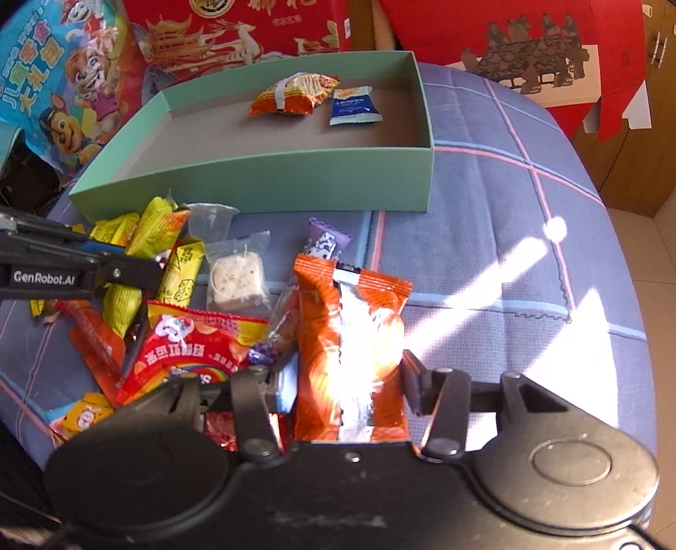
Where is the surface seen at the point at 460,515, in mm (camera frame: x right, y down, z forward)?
(18, 38, 38)

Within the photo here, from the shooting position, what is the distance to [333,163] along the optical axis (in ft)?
0.664

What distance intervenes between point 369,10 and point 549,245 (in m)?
0.442

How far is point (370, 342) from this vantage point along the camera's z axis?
0.132m

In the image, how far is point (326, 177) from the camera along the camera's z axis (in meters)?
0.213

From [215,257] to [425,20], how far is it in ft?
1.503

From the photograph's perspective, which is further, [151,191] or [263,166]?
[151,191]

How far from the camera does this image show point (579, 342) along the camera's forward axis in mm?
172

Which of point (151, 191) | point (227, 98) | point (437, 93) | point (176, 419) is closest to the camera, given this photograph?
point (176, 419)

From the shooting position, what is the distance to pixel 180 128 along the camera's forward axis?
369 mm

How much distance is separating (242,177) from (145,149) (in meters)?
0.281

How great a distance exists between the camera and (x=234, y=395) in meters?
0.075

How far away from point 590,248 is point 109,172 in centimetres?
54.1

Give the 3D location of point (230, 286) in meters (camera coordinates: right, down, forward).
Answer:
(-0.078, 0.005, 0.193)

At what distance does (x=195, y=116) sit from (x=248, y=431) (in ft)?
1.548

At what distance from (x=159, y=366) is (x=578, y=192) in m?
0.405

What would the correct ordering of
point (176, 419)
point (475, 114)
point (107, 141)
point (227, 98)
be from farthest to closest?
point (107, 141) → point (227, 98) → point (475, 114) → point (176, 419)

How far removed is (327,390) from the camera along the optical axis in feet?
0.391

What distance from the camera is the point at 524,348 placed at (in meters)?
0.167

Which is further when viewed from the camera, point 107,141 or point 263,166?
point 107,141

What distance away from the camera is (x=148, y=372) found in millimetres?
148

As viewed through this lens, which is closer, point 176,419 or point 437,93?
point 176,419

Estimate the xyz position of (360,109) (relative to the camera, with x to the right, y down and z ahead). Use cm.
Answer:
(1.1, -17.9, 29.8)
